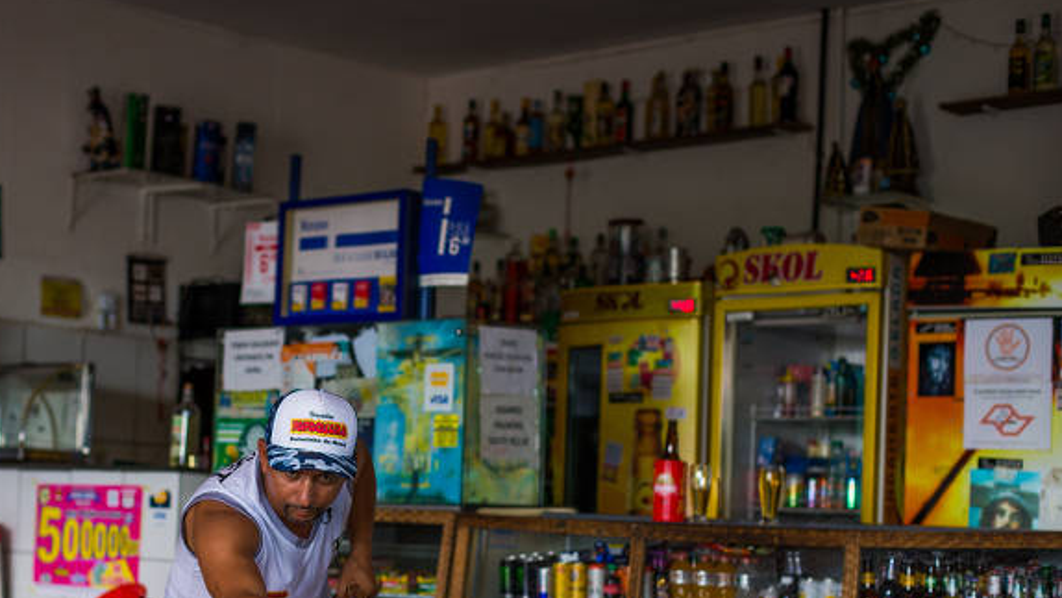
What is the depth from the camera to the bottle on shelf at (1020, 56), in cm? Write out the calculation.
Edge pixels: (1021, 18), (1018, 94)
Real span across the line of sight ≈ 35.0 cm
Span in the image = sqrt((1021 - 1018)^2 + (94 - 18)^2) = 76 px
Focal length ≈ 1640 px
Depth = focal length * real span / span in the image = 1640 * 35.0 / 76 = 755.3 cm
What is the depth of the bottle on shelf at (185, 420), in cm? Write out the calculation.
Edge pixels: (189, 381), (184, 469)
Real span across the line of sight ≈ 38.9 cm
Span in the image = sqrt((189 - 184)^2 + (469 - 381)^2) = 88 px
Depth = focal length * real span / span in the image = 1640 * 38.9 / 88 = 725.0 cm
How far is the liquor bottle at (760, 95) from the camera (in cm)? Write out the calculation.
Edge pixels: (760, 54), (760, 127)
Real span across the line of sight ≈ 37.2 cm
Span in the image = 127 - 54 = 73 px
Depth = focal length * real span / span in the image = 1640 * 37.2 / 73 = 835.7 cm
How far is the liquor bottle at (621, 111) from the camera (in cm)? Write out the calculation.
Edge pixels: (625, 79), (622, 143)
Real span across the line of sight ≈ 35.2 cm
Span in the image = sqrt((625 - 622)^2 + (143 - 79)^2) = 64 px
Depth = focal length * real span / span in the image = 1640 * 35.2 / 64 = 902.0 cm
